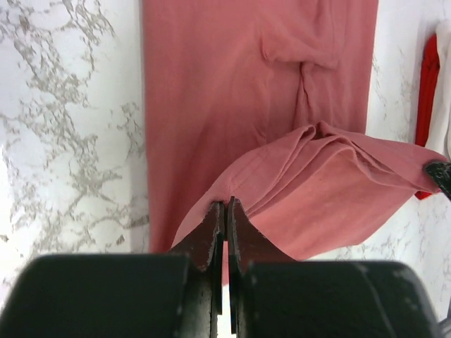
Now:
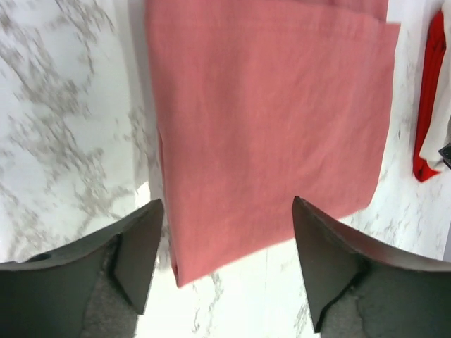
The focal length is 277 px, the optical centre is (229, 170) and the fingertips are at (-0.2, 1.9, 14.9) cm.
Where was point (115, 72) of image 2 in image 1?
[112, 70]
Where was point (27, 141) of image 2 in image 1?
[33, 122]
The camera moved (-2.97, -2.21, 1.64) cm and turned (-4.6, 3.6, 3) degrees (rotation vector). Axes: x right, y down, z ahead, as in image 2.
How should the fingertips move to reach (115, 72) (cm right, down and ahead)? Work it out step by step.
Same point in image 1: (112, 70)
Lens distortion: small
Without the rotation = (112, 70) rotated by (4.6, -3.6, -3) degrees = (81, 48)
Disparity in x = 81 − 115 = -34 px
Pixels from centre = 81 − 229 = -148 px
Depth = (focal length × move right − pixels from centre × move ahead) ÷ disparity = (277 × (-2.97) − (-148) × 1.64) ÷ (-34) = (-822.69 − (-242.72)) ÷ (-34) = -579.97 ÷ (-34) = 17.1 cm
Right of the camera = (x − centre x) × depth ÷ focal length = (115 − 229) × 17.1 ÷ 277 = -7.0 cm
Down from the camera = (y − centre y) × depth ÷ focal length = (72 − 170) × 17.1 ÷ 277 = -6.0 cm
Offset = (right, down, depth) − fingertips = (-7.0, -6.0, 17.1) − (-0.2, 1.9, 14.9) = (-6.8, -7.9, 2.2) cm
Is that point where the fingertips would close? no
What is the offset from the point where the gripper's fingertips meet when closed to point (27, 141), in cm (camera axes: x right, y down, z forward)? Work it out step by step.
Same point in image 1: (33, 122)
Lens distortion: small
Without the rotation = (33, 122) rotated by (4.6, -3.6, -3) degrees = (-1, 107)
Disparity in y = 107 − 141 = -34 px
Pixels from centre = 107 − 170 = -63 px
Depth = (focal length × move down − pixels from centre × move ahead) ÷ disparity = (277 × (-2.21) − (-63) × 1.64) ÷ (-34) = (-612.17 − (-103.32)) ÷ (-34) = -508.85 ÷ (-34) = 15.0 cm
Right of the camera ≈ -11.1 cm
Down from the camera ≈ -1.6 cm
Offset = (right, down, depth) − fingertips = (-11.1, -1.6, 15.0) − (-0.2, 1.9, 14.9) = (-10.9, -3.5, 0.1) cm
Is that point where the fingertips would close? no
